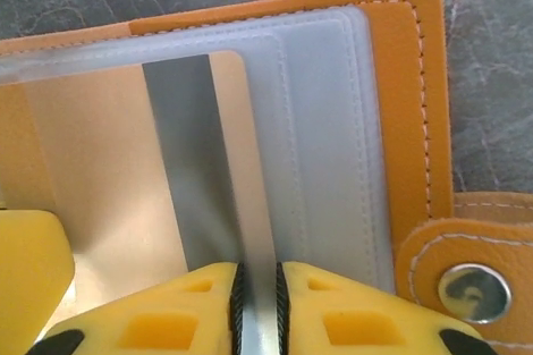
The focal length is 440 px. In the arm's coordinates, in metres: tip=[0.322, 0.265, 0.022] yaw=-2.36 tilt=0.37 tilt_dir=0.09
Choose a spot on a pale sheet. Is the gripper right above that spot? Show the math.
Pale sheet: at (237, 163)
Spot straight below the gripper: (261, 281)
Gap right in the image ≈ -0.003 m
Gap up in the image ≈ 0.028 m
Image right, in the arm's axes = (cos(yaw), sin(yaw)) = (cos(-2.36), sin(-2.36)) = (-0.710, -0.704)
Image up, in the arm's axes = (-sin(yaw), cos(yaw)) = (0.704, -0.710)
Move = gap right × image right + gap up × image up = -0.003 × (-0.710, -0.704) + 0.028 × (0.704, -0.710) = (0.022, -0.018) m
New position = tip + move = (0.322, 0.265) + (0.022, -0.018) = (0.344, 0.247) m
Distance to move = √(0.022² + (-0.018)²) = 0.028 m
Lined up (within 0.02 m)? 0.028 ≥ 0.02, so no
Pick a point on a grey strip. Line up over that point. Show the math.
Grey strip: at (176, 153)
Spot straight below the gripper: (261, 281)
Gap right in the image ≈ -0.015 m
Gap up in the image ≈ 0.029 m
Image right, in the arm's axes = (cos(yaw), sin(yaw)) = (cos(-2.36), sin(-2.36)) = (-0.710, -0.704)
Image up, in the arm's axes = (-sin(yaw), cos(yaw)) = (0.704, -0.710)
Move = gap right × image right + gap up × image up = -0.015 × (-0.710, -0.704) + 0.029 × (0.704, -0.710) = (0.031, -0.010) m
New position = tip + move = (0.322, 0.265) + (0.031, -0.010) = (0.353, 0.255) m
Distance to move = √(0.031² + (-0.010)²) = 0.033 m
Lined up to begin with (within 0.02 m)? 0.033 ≥ 0.02, so no
